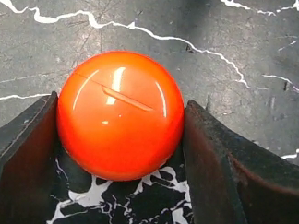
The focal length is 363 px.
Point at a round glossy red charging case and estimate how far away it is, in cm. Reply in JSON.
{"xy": [120, 114], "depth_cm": 12.9}
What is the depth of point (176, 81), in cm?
15.7
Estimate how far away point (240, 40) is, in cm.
16.1
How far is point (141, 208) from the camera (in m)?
0.149
